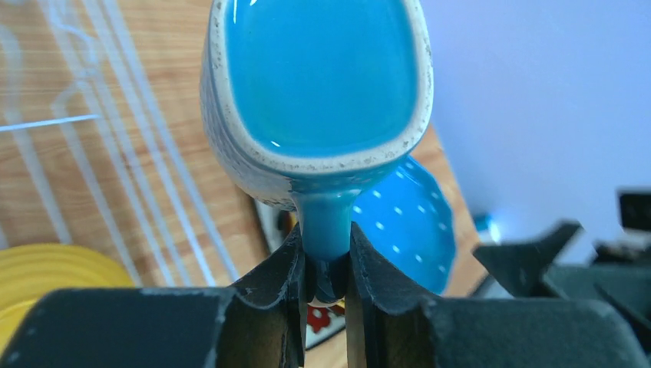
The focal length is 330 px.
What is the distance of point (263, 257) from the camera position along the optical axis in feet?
1.176

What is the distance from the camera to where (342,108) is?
0.286ft

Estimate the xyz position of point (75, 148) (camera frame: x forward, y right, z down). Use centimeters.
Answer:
(27.7, -21.6, -3.3)

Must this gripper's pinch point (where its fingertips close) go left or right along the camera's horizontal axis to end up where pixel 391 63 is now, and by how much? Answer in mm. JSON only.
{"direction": "right", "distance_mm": 18}

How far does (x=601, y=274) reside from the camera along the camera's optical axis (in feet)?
0.749

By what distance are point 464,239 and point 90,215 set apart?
1.928 ft

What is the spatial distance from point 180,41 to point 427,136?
0.461m

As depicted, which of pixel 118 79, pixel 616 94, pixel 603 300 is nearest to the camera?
pixel 603 300

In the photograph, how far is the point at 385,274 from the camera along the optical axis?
0.283 feet

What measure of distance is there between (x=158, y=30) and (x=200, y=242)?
0.765 ft

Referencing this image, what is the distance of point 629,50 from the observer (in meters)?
0.504

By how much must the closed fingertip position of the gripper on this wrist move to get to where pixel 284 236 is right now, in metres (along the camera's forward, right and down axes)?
(0.208, -0.049, 0.036)

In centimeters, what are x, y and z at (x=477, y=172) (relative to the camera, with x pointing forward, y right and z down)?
(71.3, 31.5, -3.1)

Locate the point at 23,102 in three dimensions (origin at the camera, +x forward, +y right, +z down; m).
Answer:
(0.263, -0.247, -0.068)

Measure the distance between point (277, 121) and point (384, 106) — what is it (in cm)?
2.9

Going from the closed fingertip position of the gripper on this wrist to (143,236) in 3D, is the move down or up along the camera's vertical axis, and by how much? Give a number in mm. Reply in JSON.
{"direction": "down", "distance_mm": 26}

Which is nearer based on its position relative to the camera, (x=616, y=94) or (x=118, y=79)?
(x=118, y=79)

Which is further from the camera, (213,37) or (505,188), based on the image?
(505,188)

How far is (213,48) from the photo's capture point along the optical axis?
82mm

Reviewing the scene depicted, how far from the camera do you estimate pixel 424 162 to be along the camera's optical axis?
0.616 m

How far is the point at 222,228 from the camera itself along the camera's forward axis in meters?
0.339

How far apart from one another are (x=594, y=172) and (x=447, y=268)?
392 millimetres

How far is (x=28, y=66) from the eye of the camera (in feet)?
0.894

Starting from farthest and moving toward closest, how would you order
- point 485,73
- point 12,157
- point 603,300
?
point 485,73 > point 12,157 > point 603,300

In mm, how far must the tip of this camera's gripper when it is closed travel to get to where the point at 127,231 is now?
222

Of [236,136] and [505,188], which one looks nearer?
[236,136]

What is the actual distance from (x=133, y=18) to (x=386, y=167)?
37.4 cm
